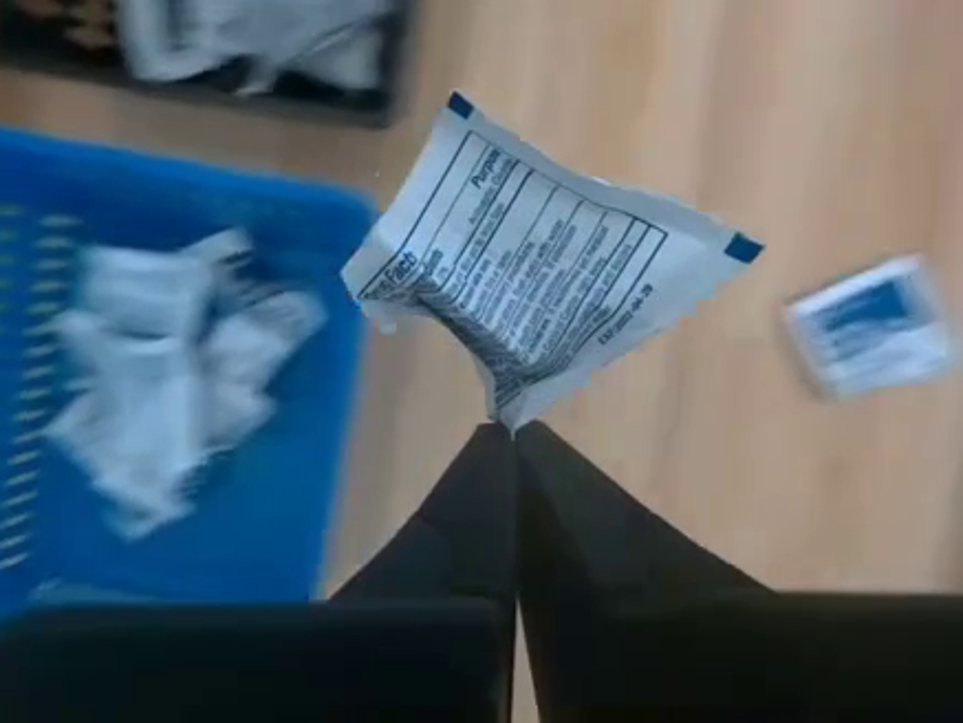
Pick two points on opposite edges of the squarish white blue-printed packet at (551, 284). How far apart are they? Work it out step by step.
Physical size ~ 4.2 cm
Endpoints: (399, 190), (643, 341)
Size in pixels = sqrt((643 - 399)**2 + (341 - 190)**2) = 287 px
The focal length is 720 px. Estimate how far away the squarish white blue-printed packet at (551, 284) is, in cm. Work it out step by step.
Depth = focal length * physical size / size in pixels = 720 * 4.2 / 287 = 10.5 cm
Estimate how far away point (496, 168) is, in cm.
10.3
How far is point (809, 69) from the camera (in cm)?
24.5
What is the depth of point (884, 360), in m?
0.25
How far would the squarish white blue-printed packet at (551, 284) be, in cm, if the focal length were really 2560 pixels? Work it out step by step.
Depth = focal length * physical size / size in pixels = 2560 * 4.2 / 287 = 37.5 cm
